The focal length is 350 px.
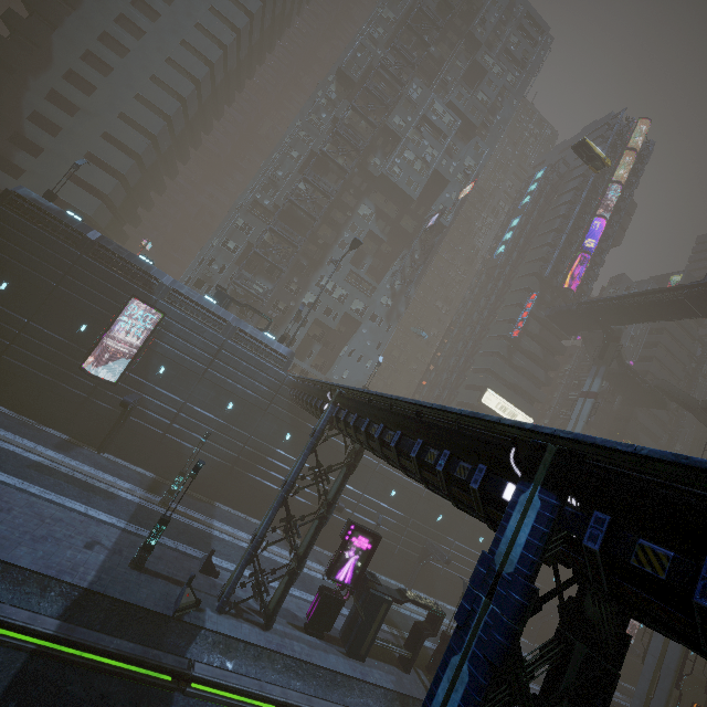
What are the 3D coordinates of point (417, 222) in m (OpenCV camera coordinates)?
(9.42, -19.42, 52.44)

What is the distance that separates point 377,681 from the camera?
18.4 meters

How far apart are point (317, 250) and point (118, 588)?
4039 cm

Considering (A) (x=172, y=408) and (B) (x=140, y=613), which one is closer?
(B) (x=140, y=613)

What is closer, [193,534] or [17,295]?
[193,534]

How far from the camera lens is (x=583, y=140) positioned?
36.7 metres

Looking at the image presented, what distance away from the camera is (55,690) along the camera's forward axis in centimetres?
1115

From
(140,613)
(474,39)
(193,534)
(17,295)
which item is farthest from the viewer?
(474,39)

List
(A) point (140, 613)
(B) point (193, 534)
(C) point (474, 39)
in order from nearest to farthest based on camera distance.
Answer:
(A) point (140, 613) → (B) point (193, 534) → (C) point (474, 39)

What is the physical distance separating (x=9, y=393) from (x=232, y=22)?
48921mm

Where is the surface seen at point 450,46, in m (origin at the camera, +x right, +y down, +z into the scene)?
(15.04, -47.70, 55.00)

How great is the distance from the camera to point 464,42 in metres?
55.9

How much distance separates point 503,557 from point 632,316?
53176 mm

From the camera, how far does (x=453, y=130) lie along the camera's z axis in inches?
2020

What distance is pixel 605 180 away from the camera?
59000 millimetres

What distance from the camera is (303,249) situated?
47.6 m

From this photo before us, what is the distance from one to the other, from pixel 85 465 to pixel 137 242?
184ft

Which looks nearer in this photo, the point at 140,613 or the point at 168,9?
the point at 140,613

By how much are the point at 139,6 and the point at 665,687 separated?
8524cm

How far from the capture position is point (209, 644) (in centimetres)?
1530

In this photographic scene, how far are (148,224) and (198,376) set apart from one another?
51.8 metres

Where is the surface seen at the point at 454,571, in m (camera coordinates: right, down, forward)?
(10.55, 22.78, 36.91)

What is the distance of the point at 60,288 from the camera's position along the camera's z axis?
85.0 feet
